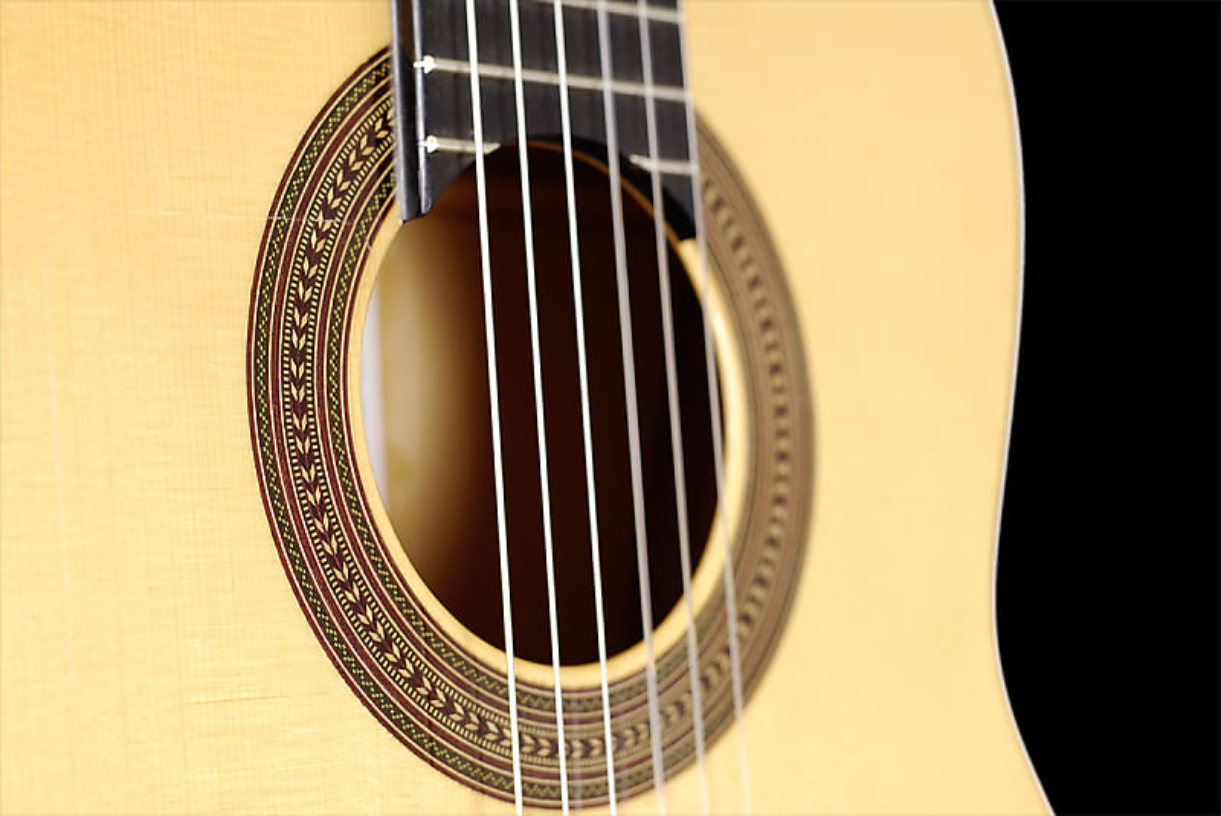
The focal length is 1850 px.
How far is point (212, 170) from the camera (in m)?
0.257
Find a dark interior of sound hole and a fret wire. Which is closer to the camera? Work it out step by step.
Dark interior of sound hole: at (461, 412), depth ~ 31.4 cm
Fret wire: at (553, 80), depth ~ 28.5 cm
Depths: 28.5 < 31.4
Closer: fret wire
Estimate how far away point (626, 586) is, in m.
0.305
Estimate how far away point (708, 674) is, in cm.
29.1
